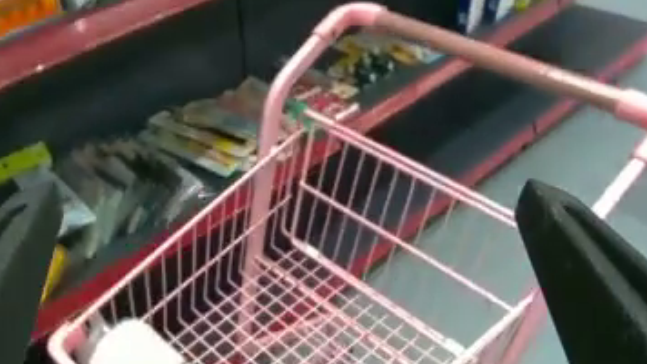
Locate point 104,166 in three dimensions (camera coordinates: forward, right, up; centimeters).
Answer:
(105.8, -40.6, 2.9)

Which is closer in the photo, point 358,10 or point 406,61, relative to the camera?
point 358,10

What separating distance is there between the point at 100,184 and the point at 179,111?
287mm

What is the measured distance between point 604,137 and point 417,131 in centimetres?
63.7

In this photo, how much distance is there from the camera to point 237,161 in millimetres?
1113

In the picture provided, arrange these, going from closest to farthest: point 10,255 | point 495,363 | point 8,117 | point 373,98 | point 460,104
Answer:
point 10,255
point 495,363
point 8,117
point 373,98
point 460,104

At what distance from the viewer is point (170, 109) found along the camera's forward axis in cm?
123.1

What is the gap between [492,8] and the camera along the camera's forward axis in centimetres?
151.0

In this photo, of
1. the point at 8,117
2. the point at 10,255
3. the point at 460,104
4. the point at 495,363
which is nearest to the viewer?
the point at 10,255

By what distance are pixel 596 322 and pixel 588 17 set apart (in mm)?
2468

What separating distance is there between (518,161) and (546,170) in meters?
0.08

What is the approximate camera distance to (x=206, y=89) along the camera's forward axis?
130.4 centimetres

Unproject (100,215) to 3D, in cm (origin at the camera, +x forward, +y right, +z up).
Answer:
(93.7, -36.8, -5.5)

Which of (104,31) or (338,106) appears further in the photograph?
(338,106)

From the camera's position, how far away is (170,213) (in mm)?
1028

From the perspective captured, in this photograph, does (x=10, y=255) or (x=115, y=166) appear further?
(x=115, y=166)

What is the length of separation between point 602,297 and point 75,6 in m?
0.77

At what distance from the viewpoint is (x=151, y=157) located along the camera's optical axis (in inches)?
43.18

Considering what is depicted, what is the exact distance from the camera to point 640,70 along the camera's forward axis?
2.29m

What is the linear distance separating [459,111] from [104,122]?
1.10 m

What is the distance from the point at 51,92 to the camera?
3.366 feet

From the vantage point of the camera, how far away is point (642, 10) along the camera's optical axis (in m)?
2.60

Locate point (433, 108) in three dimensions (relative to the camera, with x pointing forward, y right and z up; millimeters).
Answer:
(1875, 318, 217)
